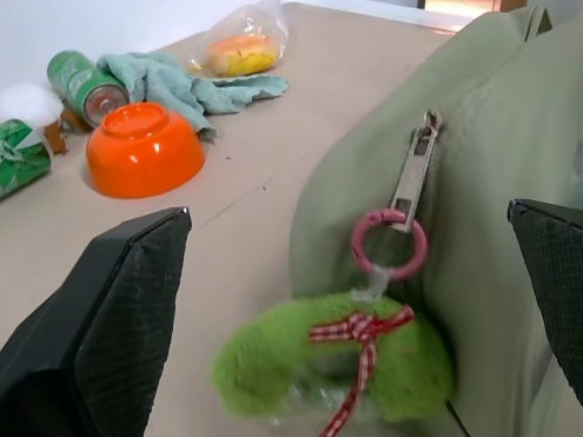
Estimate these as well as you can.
In this image, the depth of the point at (54, 61) is roughly 56.2 cm.
By my estimate, the point at (275, 144) is 46.7 cm from the camera.
Along the depth axis, the point at (296, 158) lies beyond the point at (344, 302) by 30.7 cm.
Looking through the camera, the point at (236, 216) is about 38.1 cm away.
The point at (227, 357) appears at a camera distance of 14.4 cm.
In this image, the depth of the point at (180, 185) is roughly 42.3 cm.
